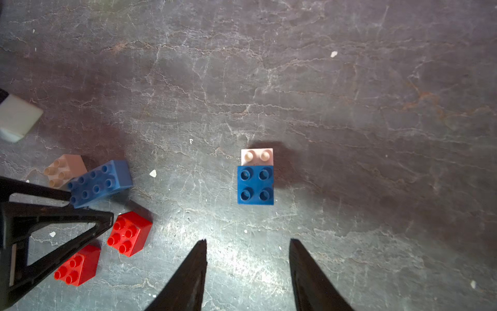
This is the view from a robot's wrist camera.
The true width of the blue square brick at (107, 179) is 3.4 cm.
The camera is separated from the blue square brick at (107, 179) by 19.7 cm.
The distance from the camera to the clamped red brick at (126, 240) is 19.0 cm.
